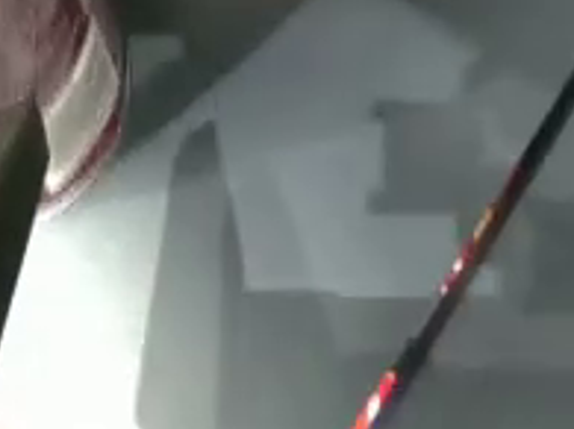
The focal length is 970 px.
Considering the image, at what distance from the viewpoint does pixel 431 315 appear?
0.202 metres

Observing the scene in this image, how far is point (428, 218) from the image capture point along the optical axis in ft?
0.678

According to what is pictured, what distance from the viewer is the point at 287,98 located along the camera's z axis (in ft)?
0.693

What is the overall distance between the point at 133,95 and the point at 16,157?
94 mm

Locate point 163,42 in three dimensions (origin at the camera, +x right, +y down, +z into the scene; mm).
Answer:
(-27, -38, 212)

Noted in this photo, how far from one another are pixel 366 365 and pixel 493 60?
0.247ft

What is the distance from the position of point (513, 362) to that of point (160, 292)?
7.5 cm

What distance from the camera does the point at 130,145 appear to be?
0.678ft

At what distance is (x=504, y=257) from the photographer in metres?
0.206

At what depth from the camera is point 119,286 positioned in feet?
0.655

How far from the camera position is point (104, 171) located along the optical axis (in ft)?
0.671

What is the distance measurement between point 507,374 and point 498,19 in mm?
81

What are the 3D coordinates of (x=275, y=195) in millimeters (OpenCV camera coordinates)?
(-2, -4, 206)

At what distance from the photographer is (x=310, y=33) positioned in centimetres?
21.5

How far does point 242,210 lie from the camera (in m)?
0.205

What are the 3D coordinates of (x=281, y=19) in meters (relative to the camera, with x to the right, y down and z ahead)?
(-0.001, -0.045, 0.215)

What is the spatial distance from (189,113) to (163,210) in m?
0.022
